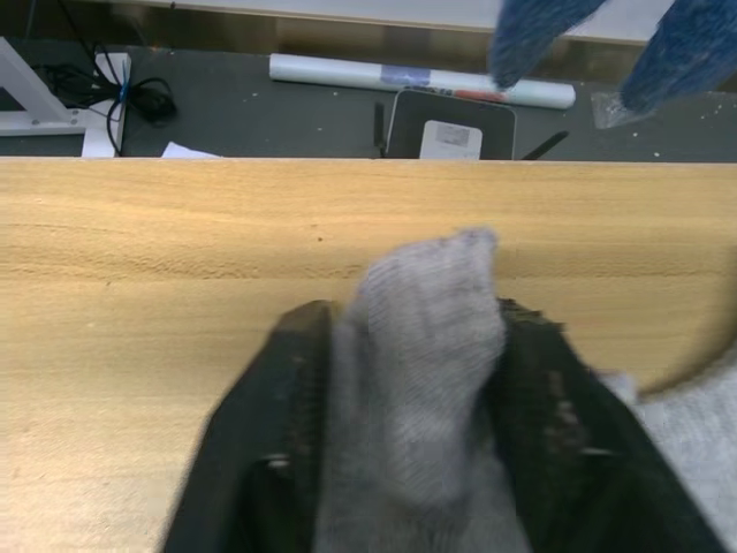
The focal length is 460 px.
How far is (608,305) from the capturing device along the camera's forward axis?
11.4cm

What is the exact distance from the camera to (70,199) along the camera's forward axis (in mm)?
113

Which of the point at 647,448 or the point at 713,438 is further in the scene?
the point at 713,438

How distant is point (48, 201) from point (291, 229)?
0.202 feet

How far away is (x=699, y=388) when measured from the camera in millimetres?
96

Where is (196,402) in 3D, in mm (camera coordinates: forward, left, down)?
(100, 38, 27)

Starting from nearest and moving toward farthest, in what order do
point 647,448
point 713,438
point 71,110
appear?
point 647,448 < point 713,438 < point 71,110

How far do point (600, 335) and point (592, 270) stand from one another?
0.017 meters

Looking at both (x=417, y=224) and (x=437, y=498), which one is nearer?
(x=437, y=498)

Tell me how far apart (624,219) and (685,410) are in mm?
51

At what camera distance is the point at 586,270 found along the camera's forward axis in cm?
11.6

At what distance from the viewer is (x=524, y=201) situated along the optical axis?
12.1 centimetres

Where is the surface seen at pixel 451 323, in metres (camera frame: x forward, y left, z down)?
(0.077, -0.014, 0.007)

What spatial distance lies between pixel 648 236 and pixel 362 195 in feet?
0.254

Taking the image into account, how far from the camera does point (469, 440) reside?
0.080 m

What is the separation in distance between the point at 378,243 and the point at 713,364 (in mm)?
84

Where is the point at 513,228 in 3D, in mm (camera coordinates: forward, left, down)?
(119, -38, -14)

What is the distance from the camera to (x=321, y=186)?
0.116 metres

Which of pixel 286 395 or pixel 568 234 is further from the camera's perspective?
pixel 568 234

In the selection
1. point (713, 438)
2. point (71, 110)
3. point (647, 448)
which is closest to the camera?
point (647, 448)

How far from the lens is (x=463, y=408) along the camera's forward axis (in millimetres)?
78

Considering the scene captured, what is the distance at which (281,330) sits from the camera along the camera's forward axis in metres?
0.077
